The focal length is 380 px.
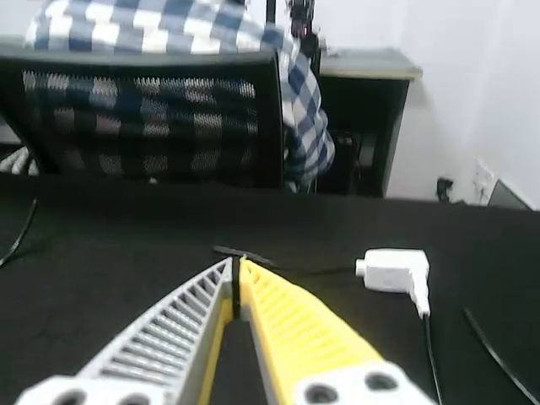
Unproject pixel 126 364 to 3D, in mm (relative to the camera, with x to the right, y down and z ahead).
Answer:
(-28, 34, 80)

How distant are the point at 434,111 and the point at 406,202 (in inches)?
46.83

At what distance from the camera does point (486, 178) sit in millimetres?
1352

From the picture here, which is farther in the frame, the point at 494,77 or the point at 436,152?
the point at 436,152

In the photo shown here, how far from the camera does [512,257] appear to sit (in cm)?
36.5

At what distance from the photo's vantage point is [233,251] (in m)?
0.361

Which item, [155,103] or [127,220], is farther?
[155,103]

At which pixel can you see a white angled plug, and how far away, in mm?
(392,272), 310 mm

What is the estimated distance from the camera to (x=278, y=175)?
1.862 ft

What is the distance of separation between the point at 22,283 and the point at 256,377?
0.210 m

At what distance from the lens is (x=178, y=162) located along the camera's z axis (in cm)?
55.8

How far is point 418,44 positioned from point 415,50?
2.2 centimetres

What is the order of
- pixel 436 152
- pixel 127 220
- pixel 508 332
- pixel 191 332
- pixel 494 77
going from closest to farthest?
1. pixel 191 332
2. pixel 508 332
3. pixel 127 220
4. pixel 494 77
5. pixel 436 152

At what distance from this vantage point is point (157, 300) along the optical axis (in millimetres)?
303

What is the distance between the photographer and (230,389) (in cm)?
23.8

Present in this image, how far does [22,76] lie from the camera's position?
1.607 feet

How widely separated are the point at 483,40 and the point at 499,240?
1.244m

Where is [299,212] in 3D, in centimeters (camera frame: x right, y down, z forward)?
(4.4, 1.7, 42.8)
